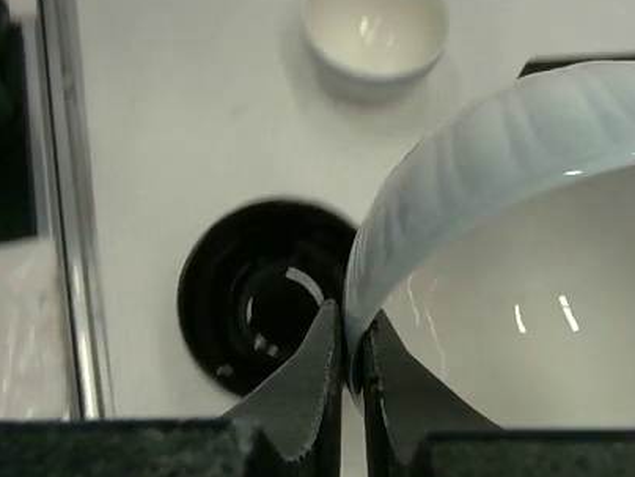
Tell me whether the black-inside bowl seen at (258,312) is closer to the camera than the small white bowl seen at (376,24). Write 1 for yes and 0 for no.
1
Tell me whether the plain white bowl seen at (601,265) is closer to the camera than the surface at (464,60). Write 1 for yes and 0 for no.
1
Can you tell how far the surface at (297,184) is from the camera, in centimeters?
Roughly 48.3 cm from the viewpoint.
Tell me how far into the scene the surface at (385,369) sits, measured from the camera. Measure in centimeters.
It's 9.8 cm away.
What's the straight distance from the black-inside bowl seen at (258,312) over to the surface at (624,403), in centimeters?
22.6 cm
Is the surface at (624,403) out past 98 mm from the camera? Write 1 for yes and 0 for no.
1
